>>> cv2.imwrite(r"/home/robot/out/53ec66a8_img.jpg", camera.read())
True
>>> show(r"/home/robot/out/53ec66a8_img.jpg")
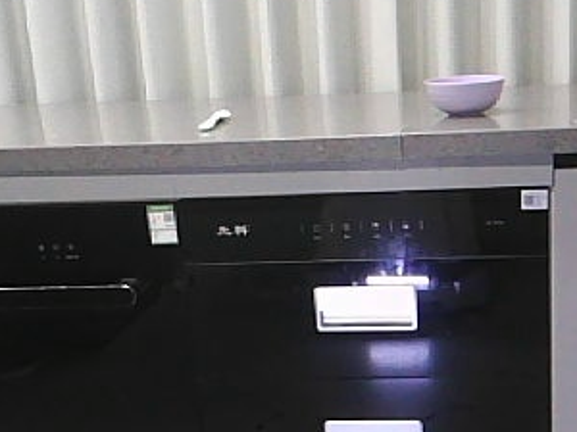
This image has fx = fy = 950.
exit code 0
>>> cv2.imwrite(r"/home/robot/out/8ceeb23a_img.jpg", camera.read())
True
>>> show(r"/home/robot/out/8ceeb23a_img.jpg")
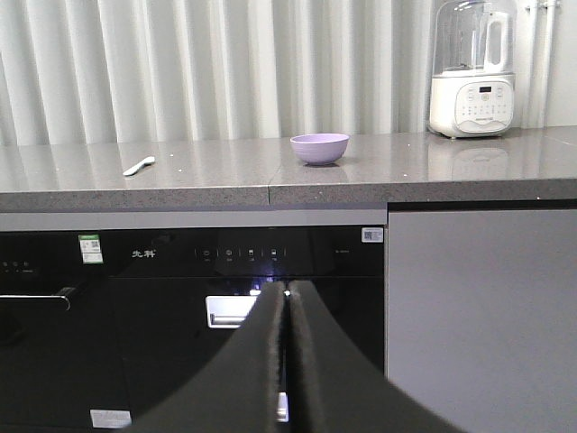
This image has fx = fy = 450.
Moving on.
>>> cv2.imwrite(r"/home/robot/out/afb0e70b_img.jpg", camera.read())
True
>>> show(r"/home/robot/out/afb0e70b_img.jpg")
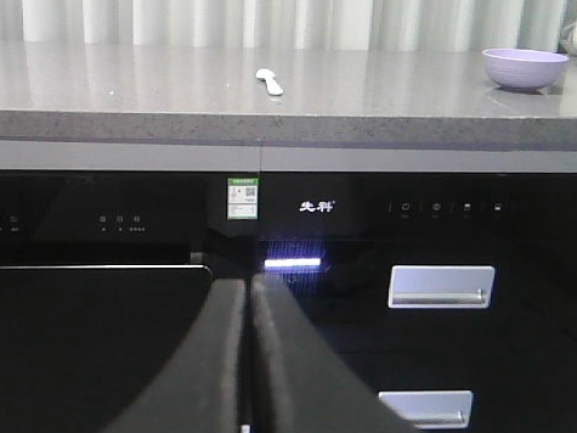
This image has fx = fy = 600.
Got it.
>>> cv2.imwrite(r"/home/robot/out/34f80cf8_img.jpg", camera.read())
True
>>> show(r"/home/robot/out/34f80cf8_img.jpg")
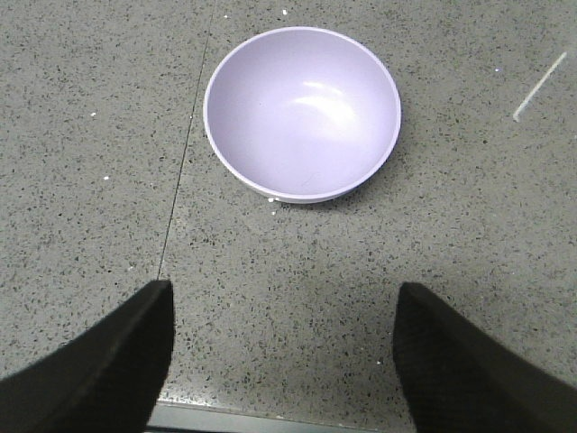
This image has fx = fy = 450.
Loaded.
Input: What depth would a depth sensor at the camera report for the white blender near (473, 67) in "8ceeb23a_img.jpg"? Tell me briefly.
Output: Estimated at 4.0 feet.
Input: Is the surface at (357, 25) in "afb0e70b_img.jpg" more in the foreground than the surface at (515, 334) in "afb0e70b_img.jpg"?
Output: No.
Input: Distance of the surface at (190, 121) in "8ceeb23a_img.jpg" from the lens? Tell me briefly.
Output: That's 5.0 feet.
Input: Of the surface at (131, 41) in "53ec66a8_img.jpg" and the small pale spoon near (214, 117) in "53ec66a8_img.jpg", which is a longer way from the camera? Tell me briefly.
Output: The surface at (131, 41) in "53ec66a8_img.jpg" is the farther one.
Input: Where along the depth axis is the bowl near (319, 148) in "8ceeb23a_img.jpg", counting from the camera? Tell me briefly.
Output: Around 3.2 feet.
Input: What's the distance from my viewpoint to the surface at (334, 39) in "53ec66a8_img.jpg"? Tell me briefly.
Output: I'd estimate 6.8 feet.
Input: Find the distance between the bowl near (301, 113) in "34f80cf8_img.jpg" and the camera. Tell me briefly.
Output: 1.2 feet.
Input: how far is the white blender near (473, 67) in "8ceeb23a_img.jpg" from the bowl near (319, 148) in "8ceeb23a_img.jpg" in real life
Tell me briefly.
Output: Roughly 1.9 feet.
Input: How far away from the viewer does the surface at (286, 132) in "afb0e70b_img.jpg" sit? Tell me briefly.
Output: 2.7 feet.
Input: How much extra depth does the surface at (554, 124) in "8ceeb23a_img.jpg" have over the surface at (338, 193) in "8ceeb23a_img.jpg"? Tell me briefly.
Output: The surface at (554, 124) in "8ceeb23a_img.jpg" is 1.7 feet farther back.
